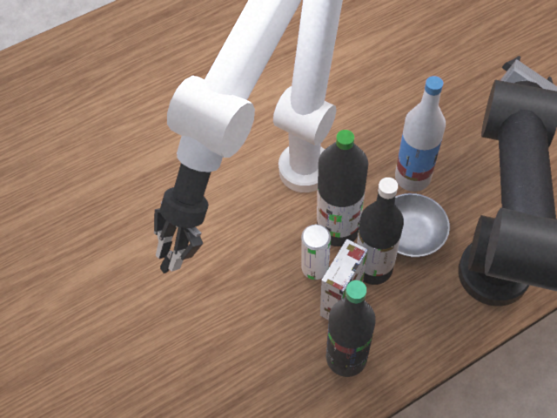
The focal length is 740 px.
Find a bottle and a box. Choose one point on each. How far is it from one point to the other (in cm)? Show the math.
Bottle: at (421, 139), depth ≈ 138.6 cm
Box: at (342, 275), depth ≈ 127.5 cm
Offset across the image ≈ 29.0 cm
Depth offset = 138.6 − 127.5 = 11.1 cm
Straight-line distance = √(offset across the image² + depth offset²) = √(29.0² + 11.1²) = 31.1 cm
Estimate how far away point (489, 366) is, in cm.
212.8
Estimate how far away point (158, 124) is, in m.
1.650
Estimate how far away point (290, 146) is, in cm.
147.6
